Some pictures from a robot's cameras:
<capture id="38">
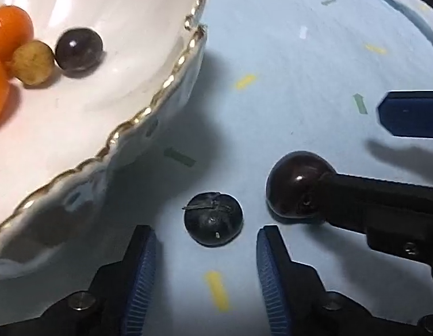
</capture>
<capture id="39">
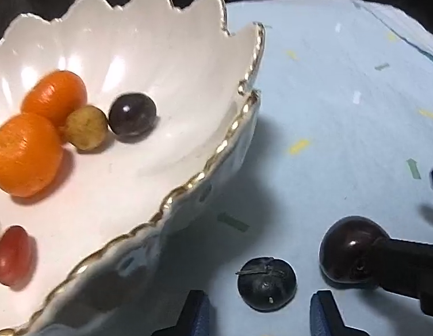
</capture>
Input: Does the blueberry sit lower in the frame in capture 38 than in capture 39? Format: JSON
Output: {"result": "no"}
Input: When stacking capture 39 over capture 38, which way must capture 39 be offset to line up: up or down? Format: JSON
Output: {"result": "up"}
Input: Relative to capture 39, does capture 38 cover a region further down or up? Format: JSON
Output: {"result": "down"}
